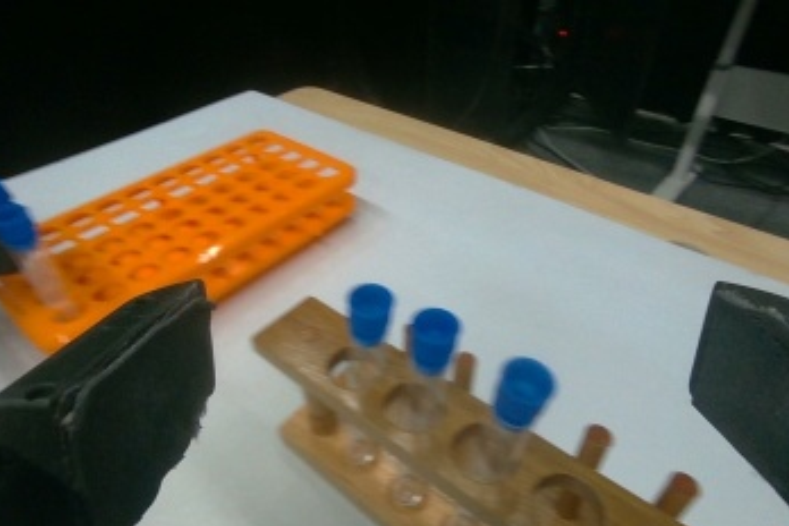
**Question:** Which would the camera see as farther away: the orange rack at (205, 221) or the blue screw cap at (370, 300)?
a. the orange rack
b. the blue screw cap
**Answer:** a

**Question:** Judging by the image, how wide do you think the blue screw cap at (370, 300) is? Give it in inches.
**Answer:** 0.5 inches

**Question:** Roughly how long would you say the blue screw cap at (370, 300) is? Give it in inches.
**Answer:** 0.8 inches

